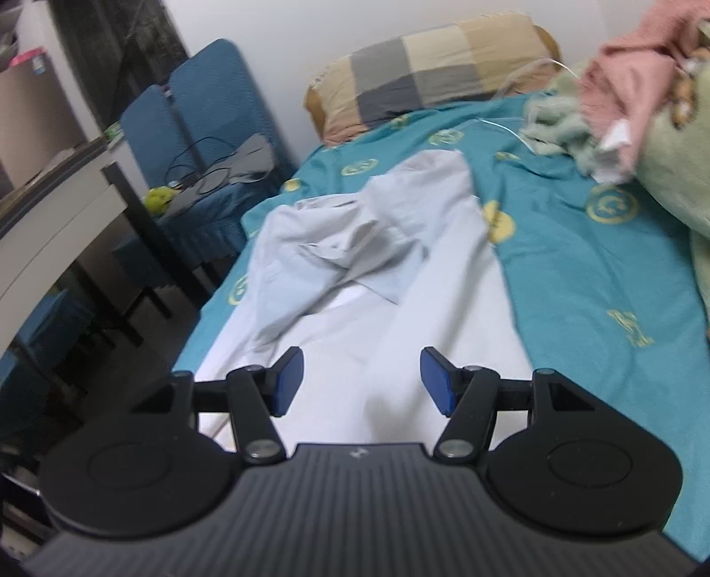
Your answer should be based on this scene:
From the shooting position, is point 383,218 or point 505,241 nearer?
point 505,241

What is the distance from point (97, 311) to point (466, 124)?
179.4 centimetres

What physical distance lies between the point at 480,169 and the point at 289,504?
1.674 ft

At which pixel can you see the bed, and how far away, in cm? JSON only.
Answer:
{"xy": [599, 275], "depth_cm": 27.3}

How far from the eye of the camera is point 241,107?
1.117 m

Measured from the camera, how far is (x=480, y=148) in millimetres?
536

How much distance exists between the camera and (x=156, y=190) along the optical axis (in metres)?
1.069

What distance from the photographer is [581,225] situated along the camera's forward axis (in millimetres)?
342

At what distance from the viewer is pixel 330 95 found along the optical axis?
35.76 inches

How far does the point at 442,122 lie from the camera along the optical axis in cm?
67.1

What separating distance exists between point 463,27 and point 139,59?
1528 mm

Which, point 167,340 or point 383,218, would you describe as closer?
point 383,218

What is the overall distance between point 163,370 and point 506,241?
4.241ft

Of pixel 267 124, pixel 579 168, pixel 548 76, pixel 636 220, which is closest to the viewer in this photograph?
pixel 636 220

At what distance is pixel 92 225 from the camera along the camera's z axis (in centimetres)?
57.0

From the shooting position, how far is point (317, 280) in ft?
1.193

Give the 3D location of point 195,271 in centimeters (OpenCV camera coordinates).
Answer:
(-65.2, -1.4, 118.5)

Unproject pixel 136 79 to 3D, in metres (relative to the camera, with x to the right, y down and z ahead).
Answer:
(-1.173, -1.020, 1.188)
